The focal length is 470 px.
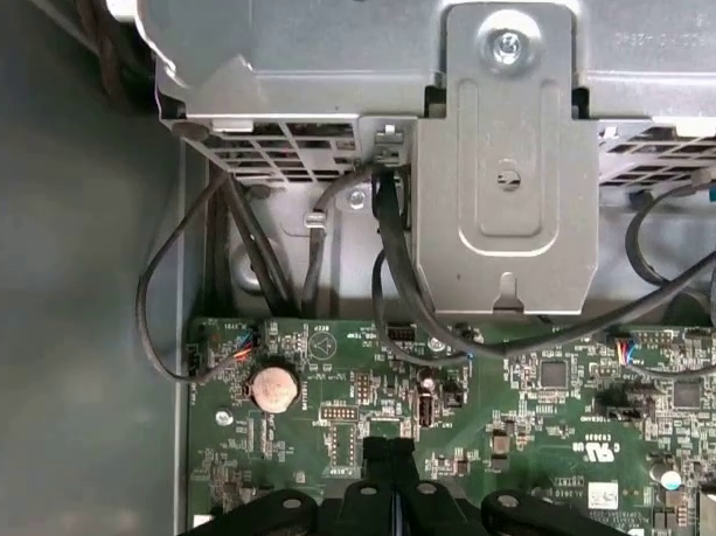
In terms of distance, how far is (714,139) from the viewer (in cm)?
14.3

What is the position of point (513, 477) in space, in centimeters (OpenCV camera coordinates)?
(6.9, 9.2, 20.1)

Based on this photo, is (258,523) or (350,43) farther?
(350,43)

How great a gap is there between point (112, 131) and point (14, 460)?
100 mm

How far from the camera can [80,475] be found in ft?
0.443

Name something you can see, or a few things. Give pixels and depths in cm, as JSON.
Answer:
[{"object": "grey drive cage", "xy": [504, 167], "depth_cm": 12.4}]

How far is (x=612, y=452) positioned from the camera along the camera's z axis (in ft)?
0.656

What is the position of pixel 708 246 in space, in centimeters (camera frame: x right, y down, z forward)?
(16.6, -1.0, 21.6)

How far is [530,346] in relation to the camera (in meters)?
0.194

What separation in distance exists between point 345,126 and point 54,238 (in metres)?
0.086

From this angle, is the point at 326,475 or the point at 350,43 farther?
the point at 326,475

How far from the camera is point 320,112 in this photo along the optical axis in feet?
0.425

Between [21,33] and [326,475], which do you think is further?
[326,475]

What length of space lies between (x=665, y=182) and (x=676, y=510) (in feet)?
0.470

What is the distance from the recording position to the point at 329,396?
205mm

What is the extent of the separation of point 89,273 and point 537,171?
0.435 feet

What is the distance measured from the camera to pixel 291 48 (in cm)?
12.7

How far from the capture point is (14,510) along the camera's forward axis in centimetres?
11.0
